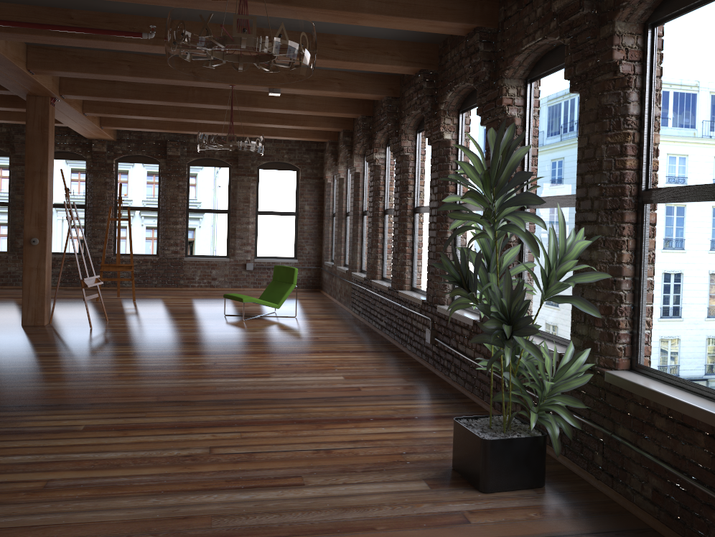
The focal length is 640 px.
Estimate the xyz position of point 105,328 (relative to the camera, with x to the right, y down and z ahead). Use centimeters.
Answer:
(-338, 80, 857)

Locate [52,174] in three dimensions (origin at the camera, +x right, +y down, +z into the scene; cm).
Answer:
(-421, -130, 874)

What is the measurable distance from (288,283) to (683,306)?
24.2 ft

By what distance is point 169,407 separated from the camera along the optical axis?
5.09 meters

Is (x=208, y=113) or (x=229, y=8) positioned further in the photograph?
(x=208, y=113)

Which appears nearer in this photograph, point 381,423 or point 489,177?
point 489,177

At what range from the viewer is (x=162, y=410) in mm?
5005

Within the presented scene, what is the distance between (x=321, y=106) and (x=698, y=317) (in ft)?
22.6

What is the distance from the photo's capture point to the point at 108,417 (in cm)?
480

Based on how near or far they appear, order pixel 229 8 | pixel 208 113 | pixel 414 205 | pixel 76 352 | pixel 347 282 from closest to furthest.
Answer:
pixel 229 8, pixel 76 352, pixel 414 205, pixel 208 113, pixel 347 282

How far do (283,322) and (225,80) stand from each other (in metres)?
6.17

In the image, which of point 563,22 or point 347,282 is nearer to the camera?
point 563,22

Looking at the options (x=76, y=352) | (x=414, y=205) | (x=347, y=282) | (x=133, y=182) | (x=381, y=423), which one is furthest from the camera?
(x=133, y=182)

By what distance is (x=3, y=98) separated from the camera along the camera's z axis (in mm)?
9639

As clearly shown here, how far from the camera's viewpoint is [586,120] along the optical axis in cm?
390

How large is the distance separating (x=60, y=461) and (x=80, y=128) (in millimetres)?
8898

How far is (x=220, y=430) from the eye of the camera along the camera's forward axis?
457cm

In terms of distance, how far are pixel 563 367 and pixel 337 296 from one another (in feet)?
28.4

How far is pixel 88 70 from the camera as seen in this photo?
23.5 ft

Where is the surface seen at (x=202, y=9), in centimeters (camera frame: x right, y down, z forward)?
(-75, -125, 301)

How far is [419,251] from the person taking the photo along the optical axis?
776cm

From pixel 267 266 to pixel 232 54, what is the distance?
1058 centimetres

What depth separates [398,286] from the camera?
8097mm
